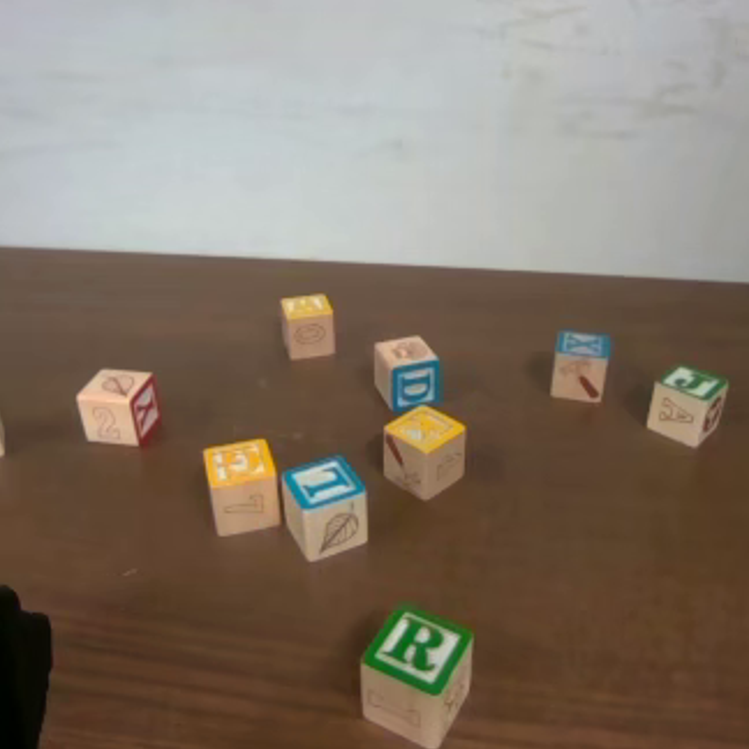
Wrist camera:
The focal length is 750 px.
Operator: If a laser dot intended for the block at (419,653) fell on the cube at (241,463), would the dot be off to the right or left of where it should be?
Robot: left
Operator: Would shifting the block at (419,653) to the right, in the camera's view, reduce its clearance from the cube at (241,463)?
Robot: no
